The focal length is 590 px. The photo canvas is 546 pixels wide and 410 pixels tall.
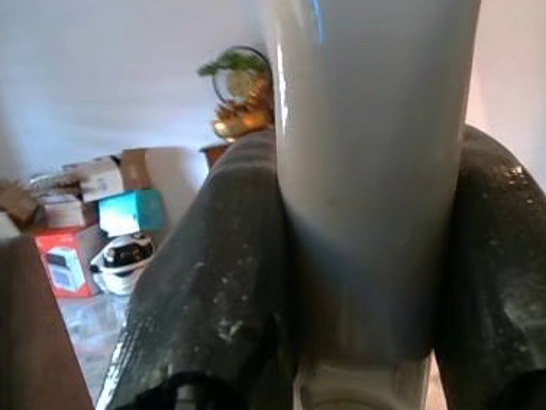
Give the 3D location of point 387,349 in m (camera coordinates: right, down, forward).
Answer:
(0.014, 0.017, 0.071)

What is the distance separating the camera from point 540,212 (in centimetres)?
6.5

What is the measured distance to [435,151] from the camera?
0.061 m

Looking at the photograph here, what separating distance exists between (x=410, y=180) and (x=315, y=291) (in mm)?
18

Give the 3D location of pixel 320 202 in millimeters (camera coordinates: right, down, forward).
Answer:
(5, 0, 66)

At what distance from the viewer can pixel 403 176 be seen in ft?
0.203

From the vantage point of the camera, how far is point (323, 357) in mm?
73

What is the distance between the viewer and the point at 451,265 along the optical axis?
2.55 inches

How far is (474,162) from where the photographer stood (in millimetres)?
70

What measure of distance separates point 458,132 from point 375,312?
0.075 ft

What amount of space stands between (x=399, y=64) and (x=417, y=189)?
0.014 m

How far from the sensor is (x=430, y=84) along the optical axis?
0.193 feet

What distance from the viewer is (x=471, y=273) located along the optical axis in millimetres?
60

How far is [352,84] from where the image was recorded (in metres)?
0.059

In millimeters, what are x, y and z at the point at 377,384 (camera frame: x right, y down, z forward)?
(13, 21, 72)
